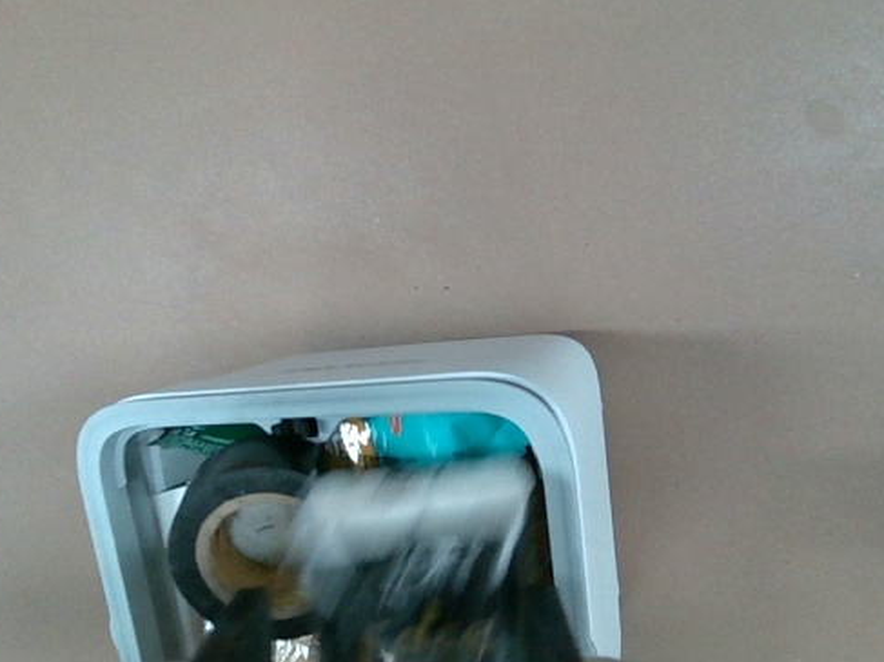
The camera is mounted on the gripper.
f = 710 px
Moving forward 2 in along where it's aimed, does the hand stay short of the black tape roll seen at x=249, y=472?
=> No.
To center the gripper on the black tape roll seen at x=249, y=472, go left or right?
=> Left.
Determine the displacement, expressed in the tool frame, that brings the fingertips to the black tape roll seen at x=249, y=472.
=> Left by 1.6 in, then up by 1.1 in, then forward by 1.0 in.
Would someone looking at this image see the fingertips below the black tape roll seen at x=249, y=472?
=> Yes.
